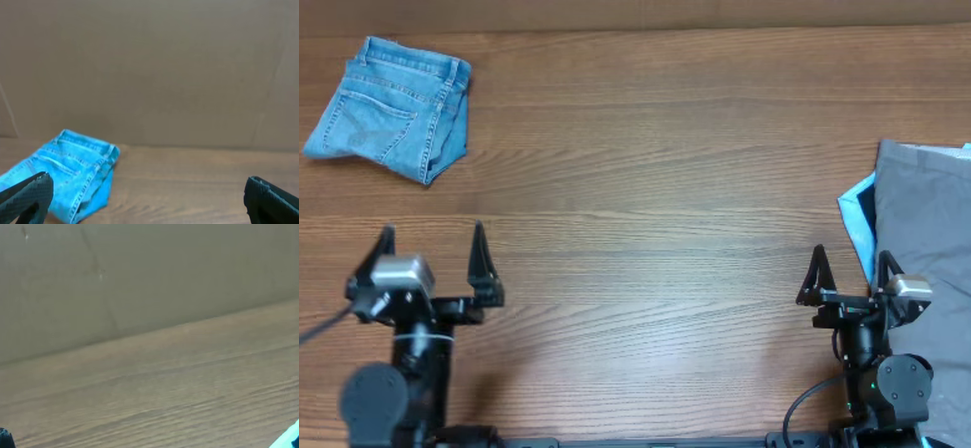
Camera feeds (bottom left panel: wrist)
Is the surface at (166, 328) in front of the surface at (209, 352), as seen from the camera?
=> Nope
Please tell me the depth of the surface at (148, 388) as seen from the camera. Report lengths in cm. Leave out the unit.
=> 45.6
In three-dimensional space, how far apart are the surface at (27, 418) and the surface at (166, 328) in cm? Leave out the unit.
=> 30.5
Can you tell how far the surface at (27, 418) is from the camera in cm? Leave out the unit.
=> 46.8
